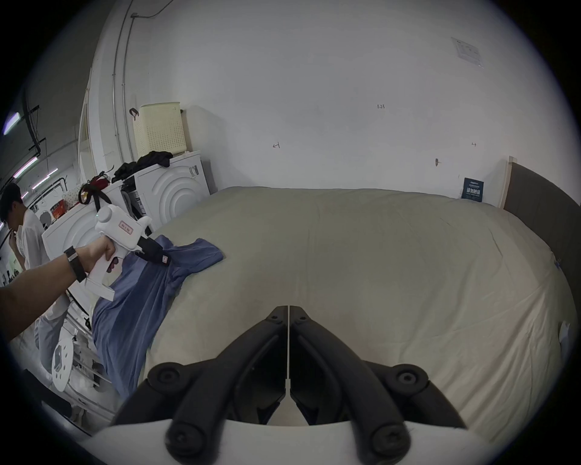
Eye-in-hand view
which one closer to camera, the spot at pixel x=250, y=90 or the spot at pixel x=324, y=288?
Going with the spot at pixel x=324, y=288.
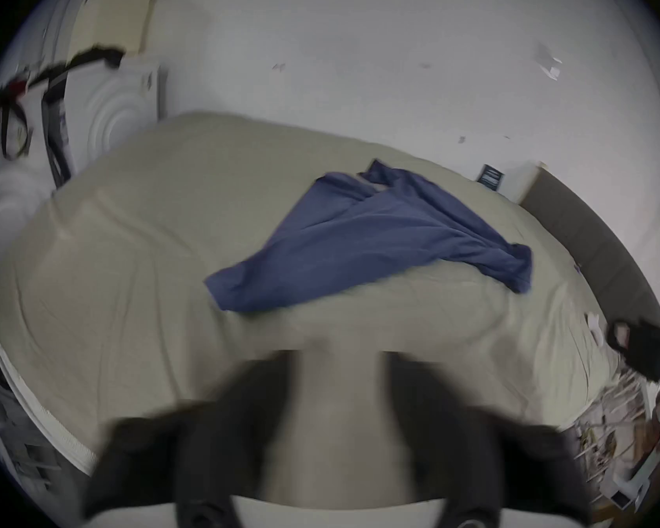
which one closer to camera, the spot at pixel x=513, y=166 or the spot at pixel x=479, y=115?
Going with the spot at pixel x=479, y=115.
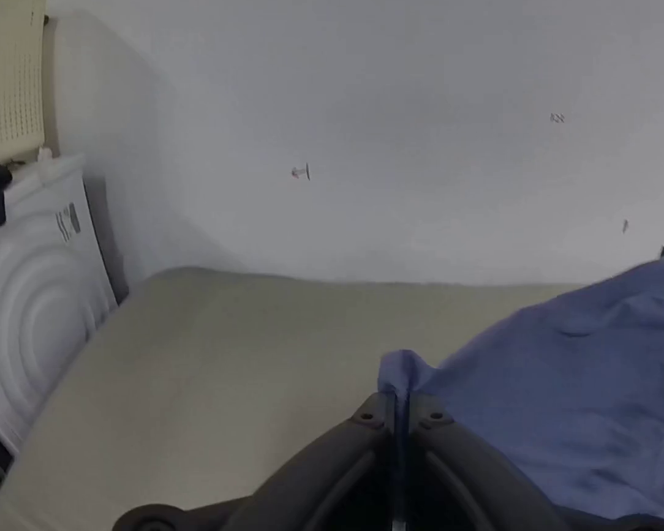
which one closer to camera, the spot at pixel x=347, y=515 or the spot at pixel x=255, y=11?
Going with the spot at pixel x=347, y=515.
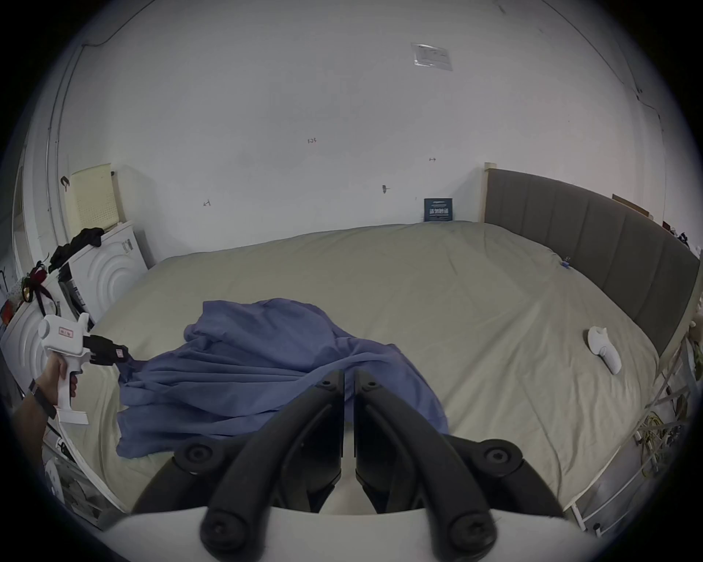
which one closer to camera, the spot at pixel x=414, y=381 or the spot at pixel x=254, y=300?
Going with the spot at pixel x=414, y=381.
